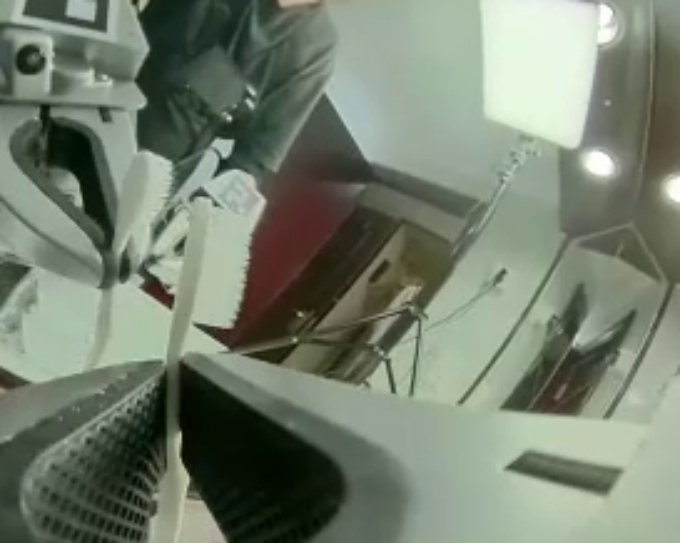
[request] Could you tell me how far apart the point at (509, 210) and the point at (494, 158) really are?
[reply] ~0.8 feet
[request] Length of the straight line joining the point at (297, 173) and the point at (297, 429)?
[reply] ~6.5 feet
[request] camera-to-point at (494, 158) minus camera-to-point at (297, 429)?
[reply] ~5.9 feet
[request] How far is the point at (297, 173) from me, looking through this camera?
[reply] ~6.4 feet
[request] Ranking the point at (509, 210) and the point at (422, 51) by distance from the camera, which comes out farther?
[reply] the point at (509, 210)
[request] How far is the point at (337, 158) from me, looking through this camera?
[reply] ~7.0 feet
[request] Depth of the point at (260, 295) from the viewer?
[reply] ~7.2 feet
